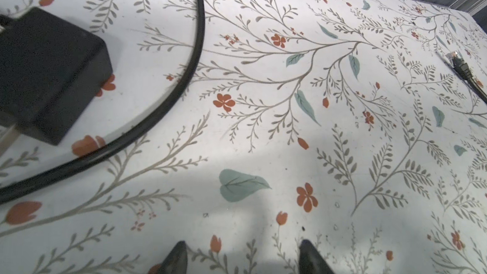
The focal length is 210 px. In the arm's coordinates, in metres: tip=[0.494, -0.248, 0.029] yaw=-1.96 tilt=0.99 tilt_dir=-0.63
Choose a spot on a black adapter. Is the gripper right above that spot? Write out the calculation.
Black adapter: at (27, 82)
Spot straight below the gripper: (229, 254)
Offset right in the image ~ -0.095 m
Offset up in the image ~ 0.058 m
Image right, in the arm's axes = (cos(yaw), sin(yaw)) = (cos(-1.96), sin(-1.96)) = (-0.379, -0.925)
Image up, in the arm's axes = (-sin(yaw), cos(yaw)) = (0.925, -0.379)
Move = offset right * image right + offset up * image up = -0.095 * (-0.379, -0.925) + 0.058 * (0.925, -0.379) = (0.090, 0.066) m
Goal = tip + move = (0.494, -0.248) + (0.090, 0.066) = (0.584, -0.182) m
Length of the move = sqrt(0.090**2 + 0.066**2) = 0.112 m
Lined up (within 0.02 m)? 0.112 >= 0.02, so no
